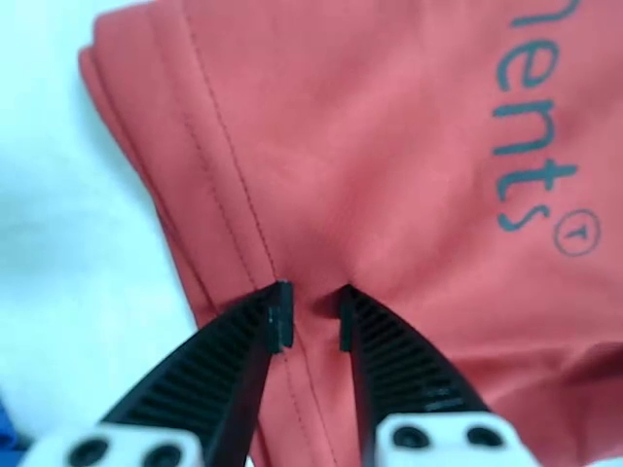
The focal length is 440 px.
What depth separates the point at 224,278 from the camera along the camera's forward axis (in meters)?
0.122

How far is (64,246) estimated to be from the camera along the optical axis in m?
0.109

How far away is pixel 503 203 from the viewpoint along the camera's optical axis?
0.414ft

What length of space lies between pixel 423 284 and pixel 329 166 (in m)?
0.047

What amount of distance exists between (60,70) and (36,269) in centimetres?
5.1

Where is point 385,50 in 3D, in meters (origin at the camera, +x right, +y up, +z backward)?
(0.018, 0.045, -0.108)

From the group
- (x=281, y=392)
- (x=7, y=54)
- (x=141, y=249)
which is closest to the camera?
(x=7, y=54)

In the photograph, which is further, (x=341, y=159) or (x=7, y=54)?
(x=341, y=159)

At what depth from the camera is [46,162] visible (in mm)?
100

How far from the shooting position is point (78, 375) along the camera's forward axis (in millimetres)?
128

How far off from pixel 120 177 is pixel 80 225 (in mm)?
17

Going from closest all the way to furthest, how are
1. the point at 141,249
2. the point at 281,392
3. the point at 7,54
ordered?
the point at 7,54 < the point at 141,249 < the point at 281,392

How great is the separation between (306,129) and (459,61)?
4.2 centimetres

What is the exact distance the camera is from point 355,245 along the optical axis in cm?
12.3

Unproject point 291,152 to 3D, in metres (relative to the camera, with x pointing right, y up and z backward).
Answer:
(-0.005, 0.021, -0.113)

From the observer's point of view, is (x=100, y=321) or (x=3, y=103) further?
(x=100, y=321)

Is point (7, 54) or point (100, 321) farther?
point (100, 321)

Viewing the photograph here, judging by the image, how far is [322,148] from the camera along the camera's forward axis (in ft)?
0.373

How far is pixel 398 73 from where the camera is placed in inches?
4.34

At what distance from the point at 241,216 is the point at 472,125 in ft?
0.216

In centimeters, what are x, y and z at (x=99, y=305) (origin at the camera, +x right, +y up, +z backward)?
(-5.7, -2.0, -11.8)

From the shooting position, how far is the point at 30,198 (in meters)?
0.104
